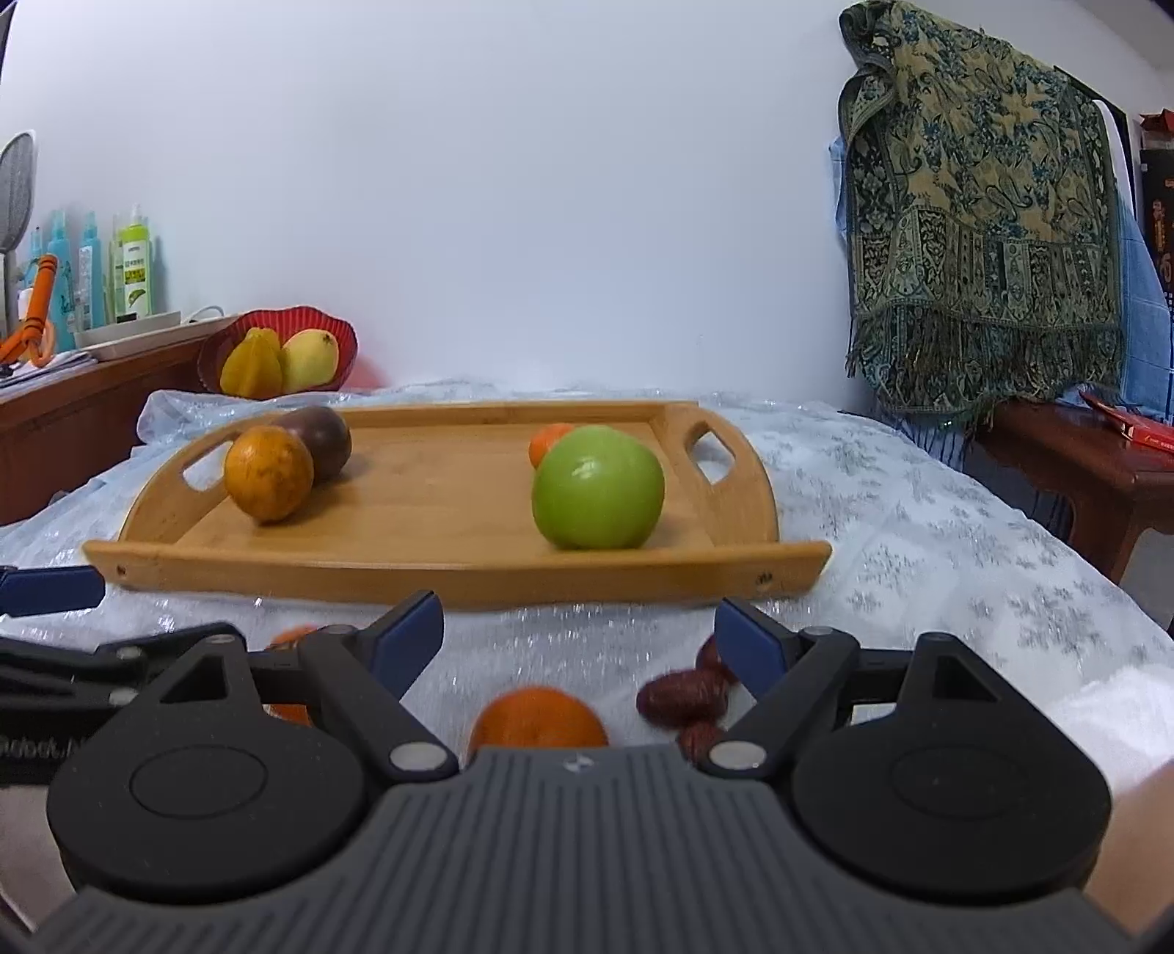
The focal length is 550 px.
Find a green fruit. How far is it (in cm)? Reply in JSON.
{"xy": [596, 494], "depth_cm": 22.3}
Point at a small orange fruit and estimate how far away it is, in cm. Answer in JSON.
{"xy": [266, 465], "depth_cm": 25.9}
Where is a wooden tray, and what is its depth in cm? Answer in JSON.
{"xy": [430, 501], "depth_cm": 31.2}
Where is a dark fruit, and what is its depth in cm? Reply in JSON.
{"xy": [323, 432], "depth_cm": 32.0}
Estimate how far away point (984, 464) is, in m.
0.596
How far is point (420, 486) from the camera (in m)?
0.334
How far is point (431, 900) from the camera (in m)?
0.035
